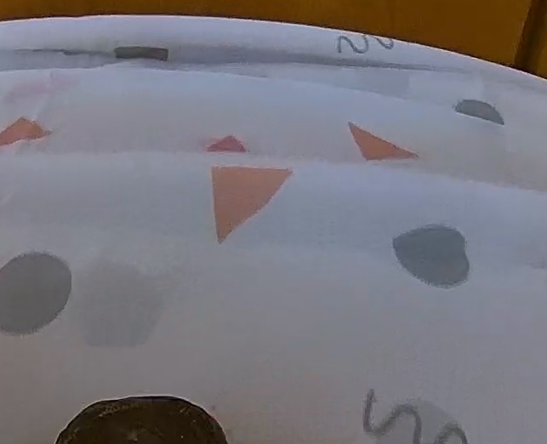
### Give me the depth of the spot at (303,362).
14.6 centimetres.

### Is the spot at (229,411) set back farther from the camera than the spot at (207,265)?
Nope.

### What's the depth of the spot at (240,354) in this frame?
14.4 centimetres.

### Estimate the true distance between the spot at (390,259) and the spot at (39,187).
12.1 centimetres.

